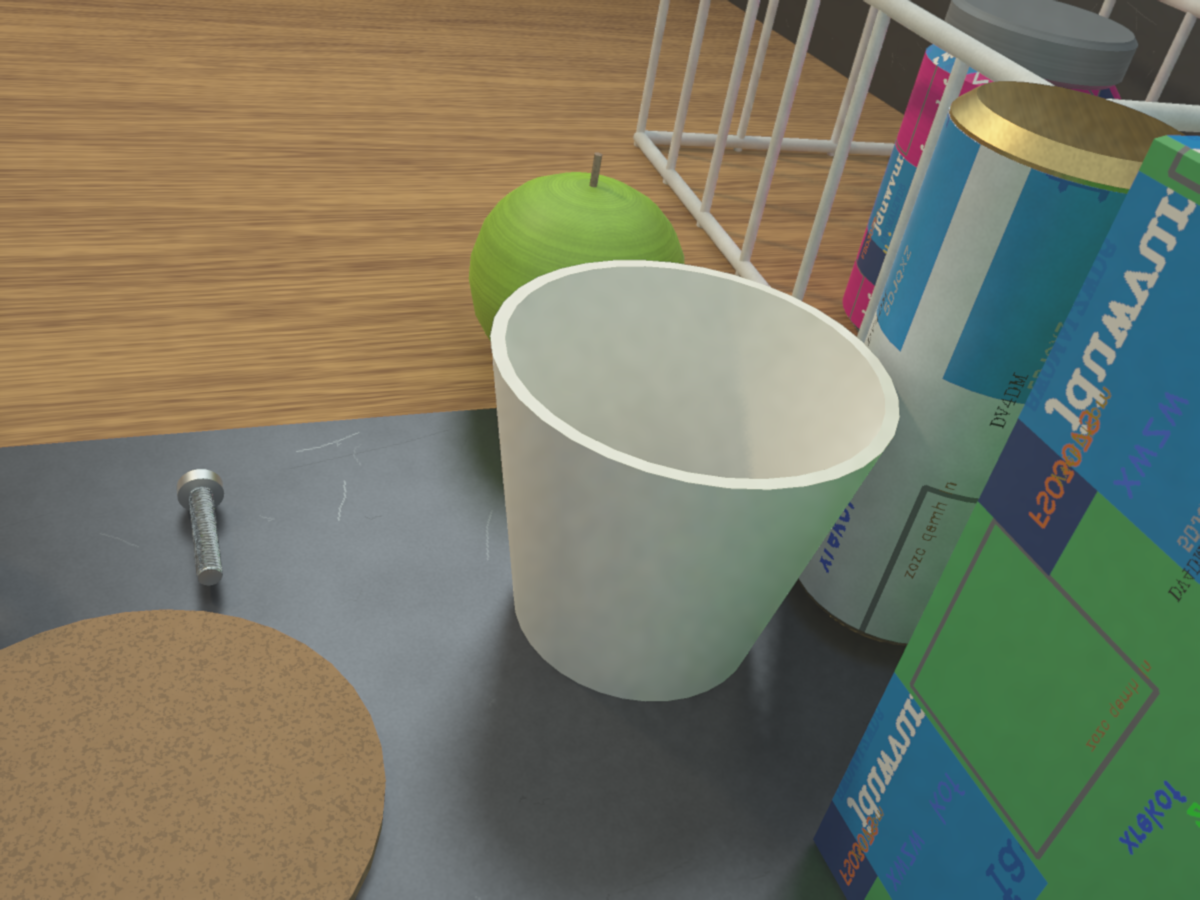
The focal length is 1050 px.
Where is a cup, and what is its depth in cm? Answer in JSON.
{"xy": [687, 398], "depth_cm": 27.6}
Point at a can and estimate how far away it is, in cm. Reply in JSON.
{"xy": [973, 327], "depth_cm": 22.0}
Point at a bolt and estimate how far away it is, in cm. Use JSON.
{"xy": [201, 507], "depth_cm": 26.4}
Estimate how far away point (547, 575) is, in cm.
23.0
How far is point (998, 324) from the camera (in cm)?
21.8
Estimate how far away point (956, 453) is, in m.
0.24
